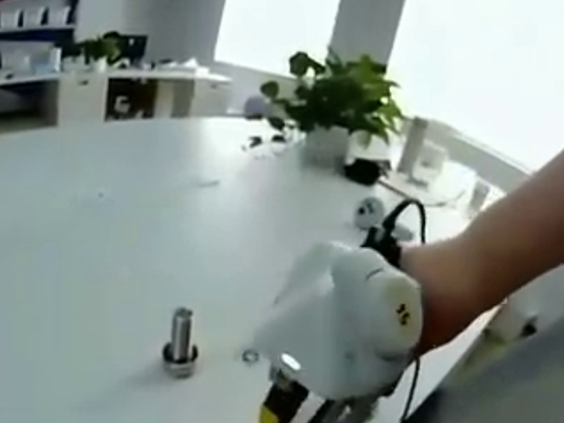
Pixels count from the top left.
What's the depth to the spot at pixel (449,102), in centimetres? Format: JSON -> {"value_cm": 283.7}
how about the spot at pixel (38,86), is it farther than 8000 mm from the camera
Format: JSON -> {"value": false}
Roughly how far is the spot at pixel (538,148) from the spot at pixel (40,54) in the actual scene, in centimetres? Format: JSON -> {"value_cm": 424.1}
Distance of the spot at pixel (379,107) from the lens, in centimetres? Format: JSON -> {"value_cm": 108.4}
